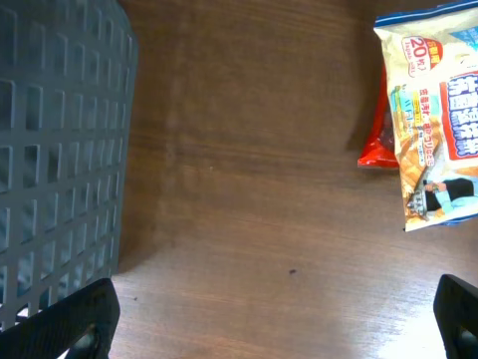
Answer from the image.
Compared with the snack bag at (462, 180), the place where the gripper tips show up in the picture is lower.
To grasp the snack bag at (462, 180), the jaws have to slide right.
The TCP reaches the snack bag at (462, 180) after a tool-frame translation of 17.6 cm right, 6.4 cm down and 20.6 cm forward.
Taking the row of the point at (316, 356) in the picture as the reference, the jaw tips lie above it.
